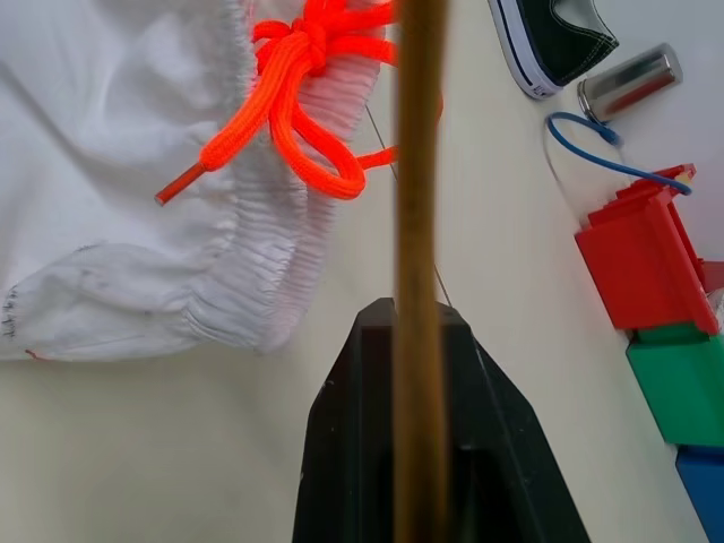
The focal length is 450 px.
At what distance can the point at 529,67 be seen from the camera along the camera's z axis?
1.329 ft

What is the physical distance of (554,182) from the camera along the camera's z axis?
0.42 metres

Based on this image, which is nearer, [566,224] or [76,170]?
[76,170]

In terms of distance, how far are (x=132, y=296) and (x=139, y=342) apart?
0.049ft

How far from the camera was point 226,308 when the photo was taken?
0.353 feet

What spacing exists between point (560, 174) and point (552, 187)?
1.13 inches

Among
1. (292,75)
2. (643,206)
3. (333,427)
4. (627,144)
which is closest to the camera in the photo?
(333,427)

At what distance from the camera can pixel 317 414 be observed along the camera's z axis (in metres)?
0.07

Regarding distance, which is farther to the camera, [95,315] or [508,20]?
[508,20]

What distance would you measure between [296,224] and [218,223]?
19mm

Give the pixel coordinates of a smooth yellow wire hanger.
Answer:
[421,226]

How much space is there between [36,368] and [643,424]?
475mm

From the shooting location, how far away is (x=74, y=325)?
0.373 feet

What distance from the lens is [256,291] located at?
0.330ft

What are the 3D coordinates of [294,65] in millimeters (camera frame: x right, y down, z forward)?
(-14, -45, 95)

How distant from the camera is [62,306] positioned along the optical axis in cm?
11.2

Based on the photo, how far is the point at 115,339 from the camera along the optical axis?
0.381 feet

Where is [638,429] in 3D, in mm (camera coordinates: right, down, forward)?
(257, 144, 405)
